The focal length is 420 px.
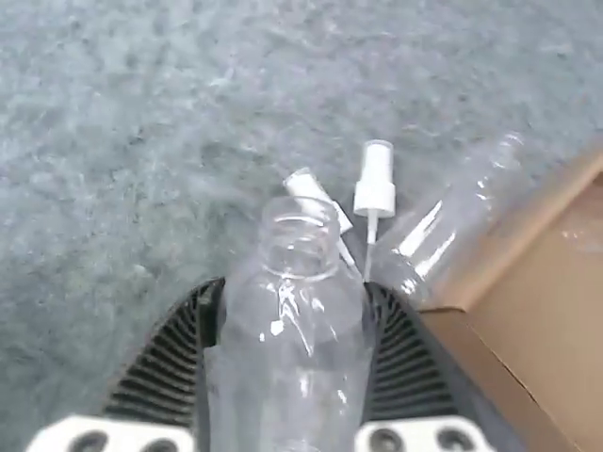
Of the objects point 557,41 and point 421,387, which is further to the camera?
point 557,41

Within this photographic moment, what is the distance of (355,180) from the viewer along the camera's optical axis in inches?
9.64

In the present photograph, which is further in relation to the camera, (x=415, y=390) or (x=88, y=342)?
(x=88, y=342)

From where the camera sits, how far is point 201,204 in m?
0.232

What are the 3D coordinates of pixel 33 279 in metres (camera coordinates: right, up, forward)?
(-0.139, -0.026, 0.215)

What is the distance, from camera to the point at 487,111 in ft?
0.870

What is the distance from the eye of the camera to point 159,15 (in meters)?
0.254

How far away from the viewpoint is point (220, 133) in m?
0.243

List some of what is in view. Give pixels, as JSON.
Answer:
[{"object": "clear bottle", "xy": [293, 330]}]

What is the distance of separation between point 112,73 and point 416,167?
183 mm

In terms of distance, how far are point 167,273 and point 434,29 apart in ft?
0.731

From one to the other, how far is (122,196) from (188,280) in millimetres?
58

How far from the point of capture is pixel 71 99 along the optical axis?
0.779ft

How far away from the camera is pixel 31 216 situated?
0.726ft

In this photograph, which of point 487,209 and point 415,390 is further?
point 487,209

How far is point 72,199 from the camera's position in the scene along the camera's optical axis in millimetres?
225

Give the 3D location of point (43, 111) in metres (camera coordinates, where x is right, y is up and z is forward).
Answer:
(-0.146, 0.063, 0.234)

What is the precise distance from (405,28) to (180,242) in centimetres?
19.3
